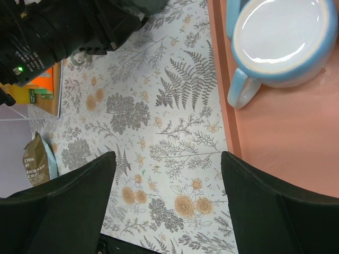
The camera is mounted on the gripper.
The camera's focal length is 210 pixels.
**Tell me how far the end effector's fingertips are from the tray seen at (296, 143).**
187 mm

